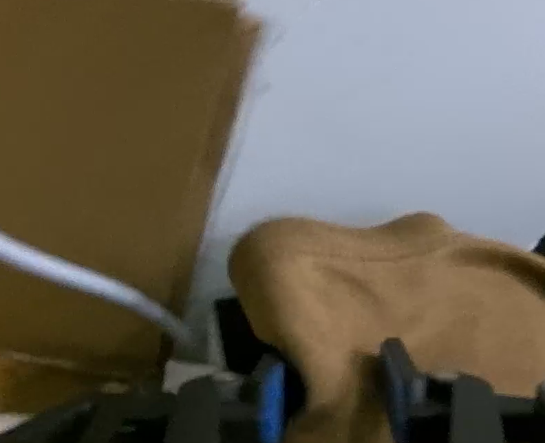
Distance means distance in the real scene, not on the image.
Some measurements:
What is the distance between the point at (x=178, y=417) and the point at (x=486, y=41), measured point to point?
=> The distance separating the point at (x=178, y=417) and the point at (x=486, y=41) is roughly 179 millimeters.
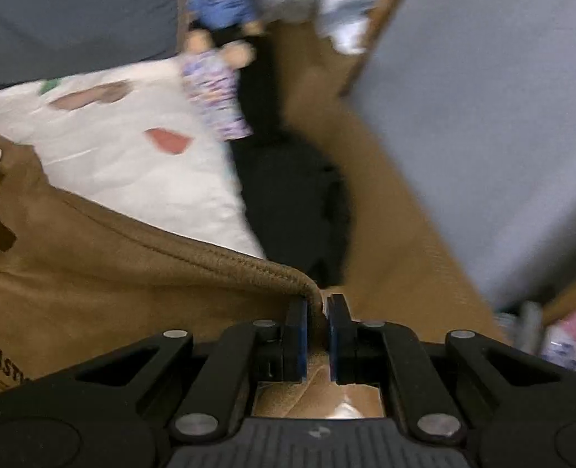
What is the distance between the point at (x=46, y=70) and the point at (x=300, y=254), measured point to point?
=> The distance separating the point at (x=46, y=70) and the point at (x=300, y=254) is roughly 605 millimeters.
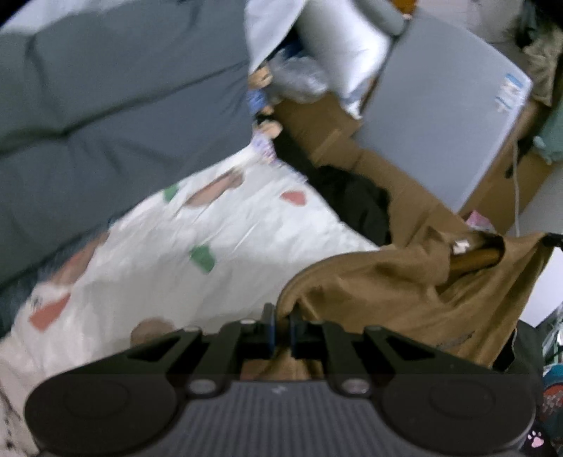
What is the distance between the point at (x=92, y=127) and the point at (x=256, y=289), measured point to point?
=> The distance separating the point at (x=92, y=127) and the point at (x=256, y=289) is roughly 412 millimeters.
